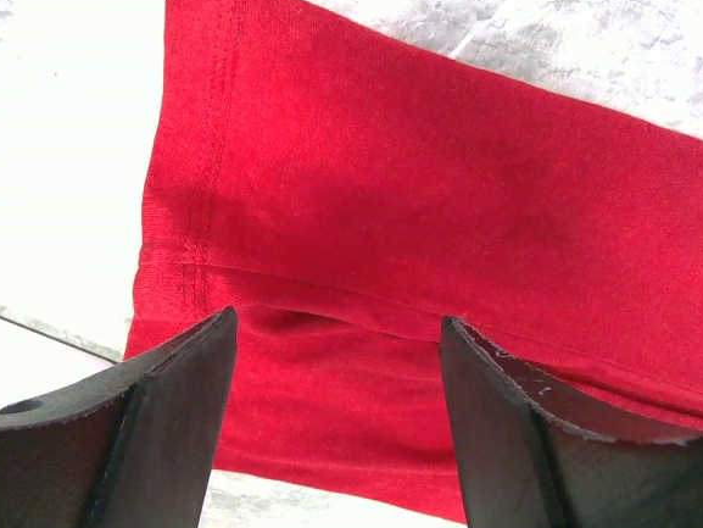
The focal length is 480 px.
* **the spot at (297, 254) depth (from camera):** 20.1 centimeters
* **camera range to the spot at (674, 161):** 18.1 centimeters
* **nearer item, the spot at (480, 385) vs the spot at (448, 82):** the spot at (480, 385)
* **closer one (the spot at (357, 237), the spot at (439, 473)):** the spot at (357, 237)
